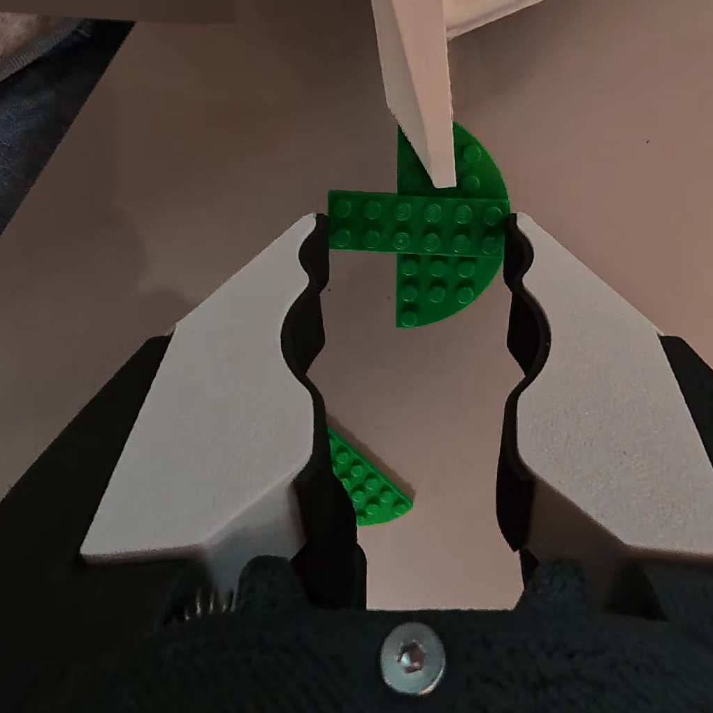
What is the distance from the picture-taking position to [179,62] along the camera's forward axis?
0.632 feet

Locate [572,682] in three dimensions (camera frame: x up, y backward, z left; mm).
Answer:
(-27, -52, -19)

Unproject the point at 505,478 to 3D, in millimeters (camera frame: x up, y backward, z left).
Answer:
(-15, -76, -20)

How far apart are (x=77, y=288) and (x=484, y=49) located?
0.582 ft

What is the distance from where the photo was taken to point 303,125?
19.4 centimetres

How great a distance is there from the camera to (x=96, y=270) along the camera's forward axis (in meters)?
0.227

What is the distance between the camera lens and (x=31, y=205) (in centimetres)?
22.1

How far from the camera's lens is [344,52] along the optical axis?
0.599 feet

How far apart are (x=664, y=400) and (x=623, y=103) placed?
0.142 metres

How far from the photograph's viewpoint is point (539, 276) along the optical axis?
10.3cm

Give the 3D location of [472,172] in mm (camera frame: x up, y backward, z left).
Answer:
(51, -144, -32)

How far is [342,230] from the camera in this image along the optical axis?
0.490 ft

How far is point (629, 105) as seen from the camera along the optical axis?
174mm

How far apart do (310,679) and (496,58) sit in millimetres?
185

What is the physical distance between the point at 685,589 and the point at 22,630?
0.220 ft

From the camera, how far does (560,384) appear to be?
3.24 inches
